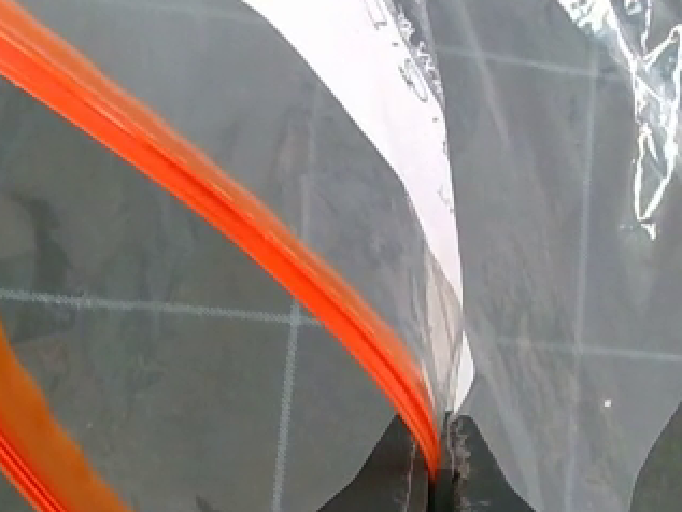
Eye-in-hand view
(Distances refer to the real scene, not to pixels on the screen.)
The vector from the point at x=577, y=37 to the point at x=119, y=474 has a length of 23.0 cm.
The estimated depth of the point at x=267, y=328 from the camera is 29.7 cm.
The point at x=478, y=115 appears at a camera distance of 31.8 cm.
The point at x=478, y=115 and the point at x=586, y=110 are 4.2 cm apart.
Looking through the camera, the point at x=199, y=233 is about 30.1 cm away.
